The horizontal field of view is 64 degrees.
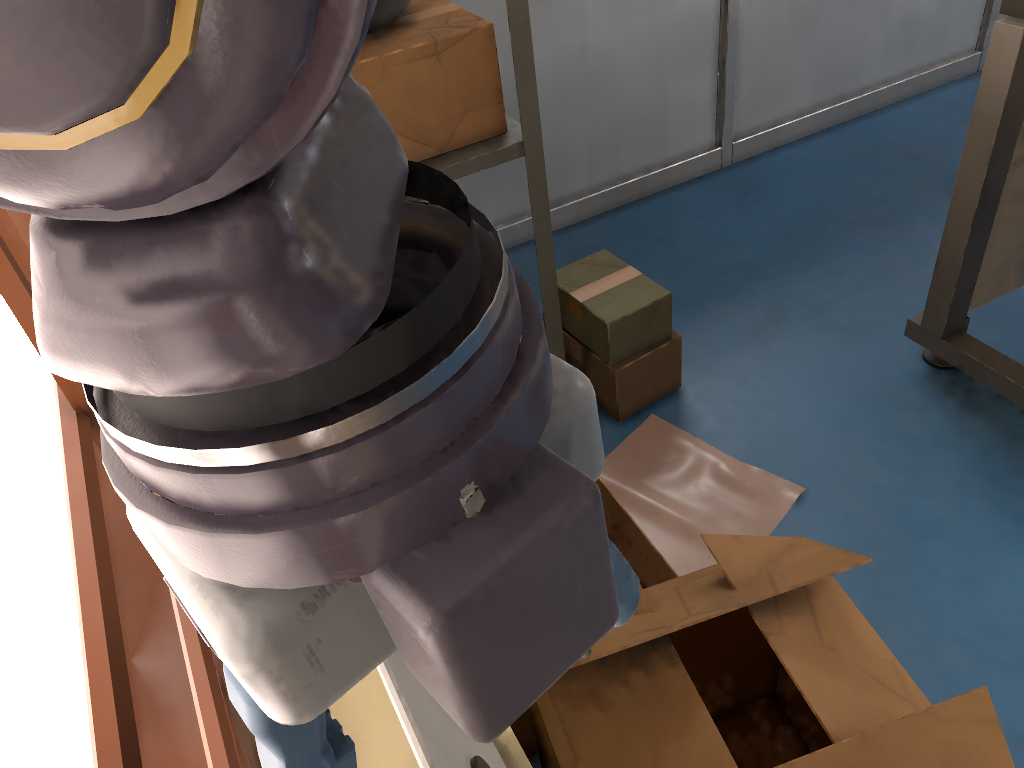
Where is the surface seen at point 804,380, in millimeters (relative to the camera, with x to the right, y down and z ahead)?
(707, -8, 1982)

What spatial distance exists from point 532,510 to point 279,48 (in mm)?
66

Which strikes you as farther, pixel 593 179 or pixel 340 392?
pixel 593 179

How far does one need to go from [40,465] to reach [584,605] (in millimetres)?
371

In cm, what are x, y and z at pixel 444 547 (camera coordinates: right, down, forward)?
(-0.9, 2.2, 10.9)

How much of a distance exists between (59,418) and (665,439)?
5.623ft

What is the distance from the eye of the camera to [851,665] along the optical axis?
36.88 inches

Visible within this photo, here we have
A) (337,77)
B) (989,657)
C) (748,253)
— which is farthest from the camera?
(748,253)

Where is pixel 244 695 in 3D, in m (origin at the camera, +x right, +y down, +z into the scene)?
(-0.047, 0.055, 0.144)

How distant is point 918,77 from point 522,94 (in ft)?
7.50

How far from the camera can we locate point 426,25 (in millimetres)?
1451

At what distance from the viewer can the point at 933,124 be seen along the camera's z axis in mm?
2909

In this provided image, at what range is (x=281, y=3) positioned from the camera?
66 mm

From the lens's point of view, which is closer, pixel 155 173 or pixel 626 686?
pixel 155 173

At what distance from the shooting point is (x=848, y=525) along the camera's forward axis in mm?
1643

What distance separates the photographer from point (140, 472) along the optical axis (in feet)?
0.35

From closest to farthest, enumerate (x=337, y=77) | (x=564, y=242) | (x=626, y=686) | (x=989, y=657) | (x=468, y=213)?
1. (x=337, y=77)
2. (x=468, y=213)
3. (x=626, y=686)
4. (x=989, y=657)
5. (x=564, y=242)

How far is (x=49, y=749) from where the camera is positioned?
27.7 centimetres

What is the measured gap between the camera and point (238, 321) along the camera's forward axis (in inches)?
3.36

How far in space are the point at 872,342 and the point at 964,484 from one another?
19.11 inches

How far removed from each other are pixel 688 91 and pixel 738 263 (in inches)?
25.39

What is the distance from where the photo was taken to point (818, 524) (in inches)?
65.11

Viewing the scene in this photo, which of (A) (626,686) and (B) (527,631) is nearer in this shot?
(B) (527,631)
